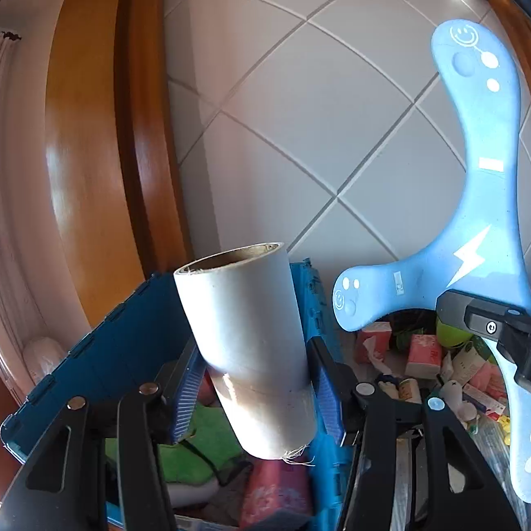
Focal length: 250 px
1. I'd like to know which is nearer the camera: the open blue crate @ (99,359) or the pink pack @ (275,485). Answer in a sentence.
Out of the open blue crate @ (99,359) and the pink pack @ (275,485), closest to the camera is the pink pack.
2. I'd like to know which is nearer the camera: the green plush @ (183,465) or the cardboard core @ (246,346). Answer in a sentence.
Out of the green plush @ (183,465) and the cardboard core @ (246,346), closest to the camera is the cardboard core.
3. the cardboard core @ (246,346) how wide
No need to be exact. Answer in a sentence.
Measured across, the cardboard core @ (246,346) comes to 4 cm.
